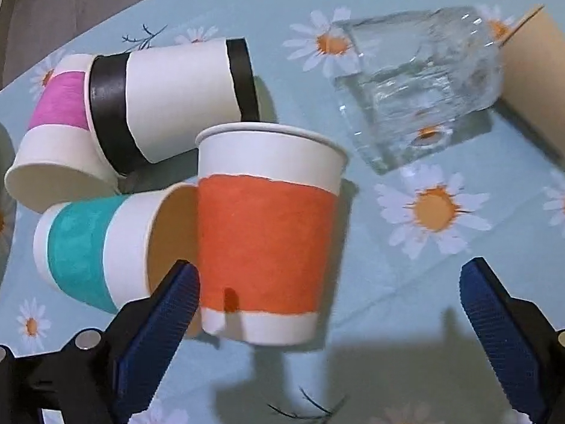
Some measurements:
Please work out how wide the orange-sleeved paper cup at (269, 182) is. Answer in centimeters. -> Roughly 5.9cm.
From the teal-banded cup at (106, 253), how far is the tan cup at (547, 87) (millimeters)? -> Roughly 244mm.
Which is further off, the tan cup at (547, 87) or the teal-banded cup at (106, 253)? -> The tan cup.
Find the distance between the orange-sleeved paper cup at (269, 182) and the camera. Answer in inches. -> Roughly 5.9in.
